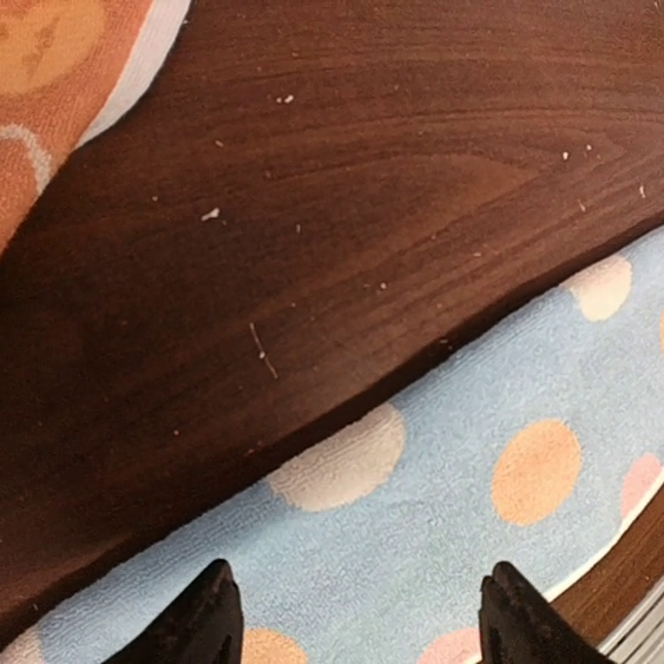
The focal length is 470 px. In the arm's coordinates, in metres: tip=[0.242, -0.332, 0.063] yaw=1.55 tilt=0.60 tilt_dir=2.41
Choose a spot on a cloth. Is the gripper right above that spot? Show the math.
Cloth: pixel (527, 450)
Where the gripper would land: (300, 521)
Offset right in the image ≈ 0.091 m
Offset up in the image ≈ 0.014 m
Image right, in the arm's axes = (cos(yaw), sin(yaw)) = (cos(1.55), sin(1.55)) = (0.021, 1.000)
Image up, in the arm's axes = (-sin(yaw), cos(yaw)) = (-1.000, 0.021)
Move = offset right × image right + offset up × image up = 0.091 × (0.021, 1.000) + 0.014 × (-1.000, 0.021) = (-0.012, 0.091) m
Goal = tip + move = (0.242, -0.332) + (-0.012, 0.091) = (0.230, -0.241) m
Length of the move = √((-0.012)² + 0.091²) = 0.092 m
Lined up (within 0.02 m)? 0.092 ≥ 0.02, so no
